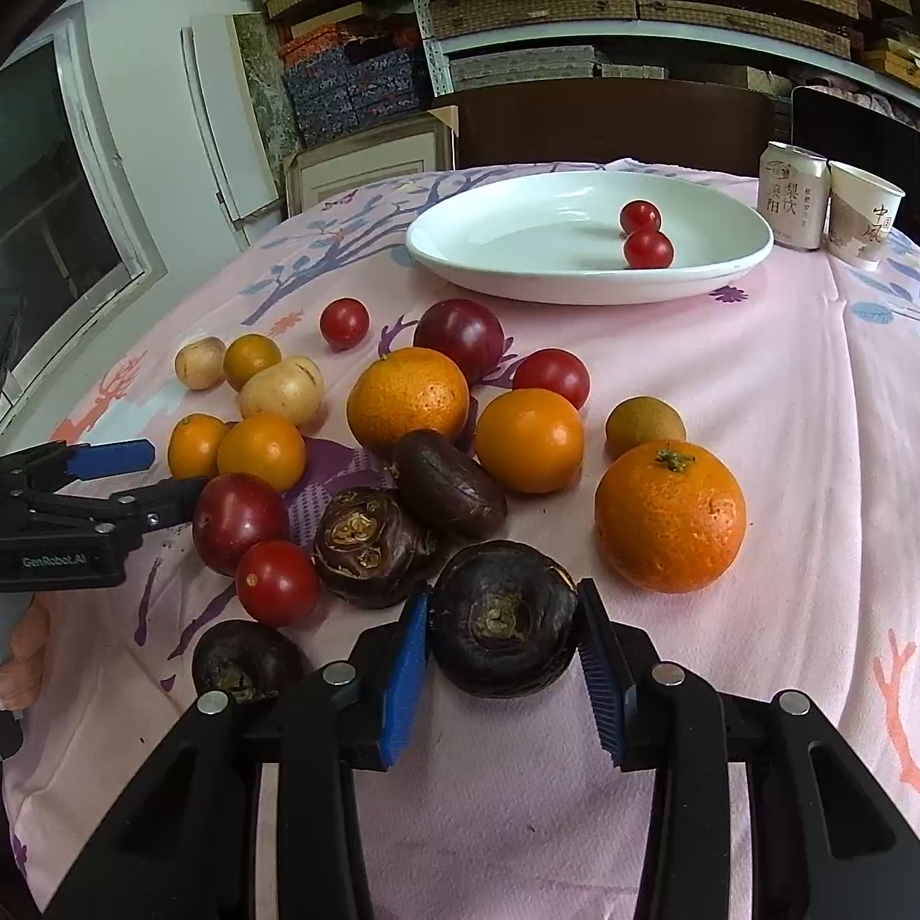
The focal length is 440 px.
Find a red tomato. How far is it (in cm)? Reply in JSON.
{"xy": [551, 369], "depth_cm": 15.9}
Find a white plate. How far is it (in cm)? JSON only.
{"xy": [543, 238], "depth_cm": 29.1}
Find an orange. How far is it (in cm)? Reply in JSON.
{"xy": [669, 509], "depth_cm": 10.4}
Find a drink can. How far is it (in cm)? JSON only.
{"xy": [791, 174], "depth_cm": 22.0}
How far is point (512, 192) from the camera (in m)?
0.33
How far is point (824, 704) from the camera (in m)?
0.09
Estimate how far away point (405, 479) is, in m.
0.12
